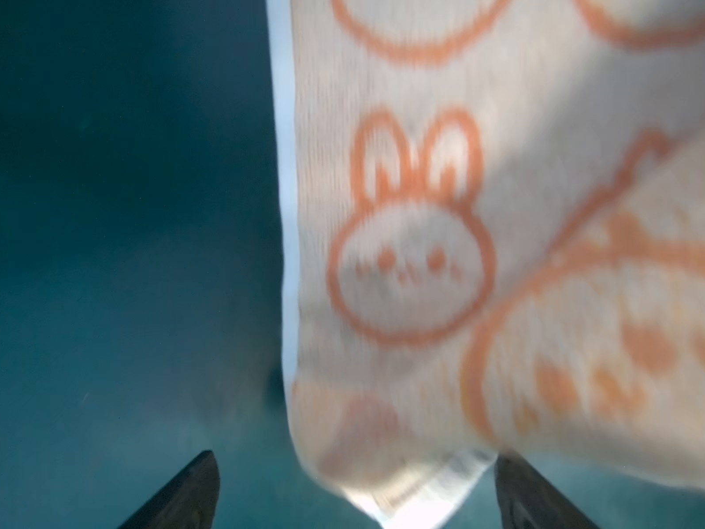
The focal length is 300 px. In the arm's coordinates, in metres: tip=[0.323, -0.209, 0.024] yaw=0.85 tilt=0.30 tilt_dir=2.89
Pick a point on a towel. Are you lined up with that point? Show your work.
Towel: at (532, 158)
Going straight down, the gripper lands at: (355, 436)
Offset right in the image: about 0.048 m
Offset up in the image: about 0.081 m
Image right, in the arm's axes = (cos(yaw), sin(yaw)) = (cos(0.85), sin(0.85)) = (0.660, 0.751)
Image up, in the arm's axes = (-sin(yaw), cos(yaw)) = (-0.751, 0.660)
Move = offset right * image right + offset up * image up = 0.048 * (0.660, 0.751) + 0.081 * (-0.751, 0.660) = (-0.029, 0.090) m
Goal = tip + move = (0.323, -0.209) + (-0.029, 0.090) = (0.294, -0.119) m
Length of the move = sqrt((-0.029)^2 + 0.090^2) = 0.095 m
Lined up (within 0.02 m)? 0.095 >= 0.02, so no
